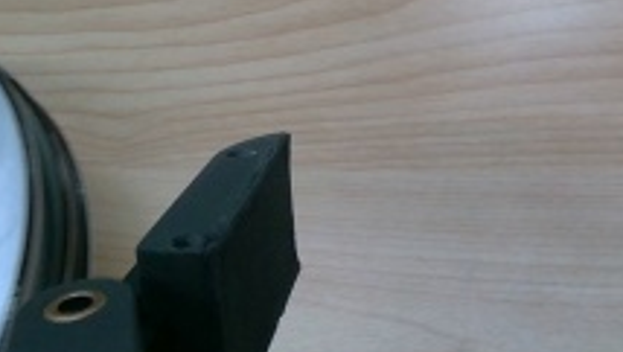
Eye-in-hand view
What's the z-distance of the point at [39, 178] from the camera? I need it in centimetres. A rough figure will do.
14 cm.
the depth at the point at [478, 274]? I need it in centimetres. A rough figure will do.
16 cm.
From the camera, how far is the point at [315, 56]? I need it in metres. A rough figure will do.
0.21 m.
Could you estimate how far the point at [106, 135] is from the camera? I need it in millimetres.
208 mm.
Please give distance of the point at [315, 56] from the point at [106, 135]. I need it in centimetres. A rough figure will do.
7 cm.
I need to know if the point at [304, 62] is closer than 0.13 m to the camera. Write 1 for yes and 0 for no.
0
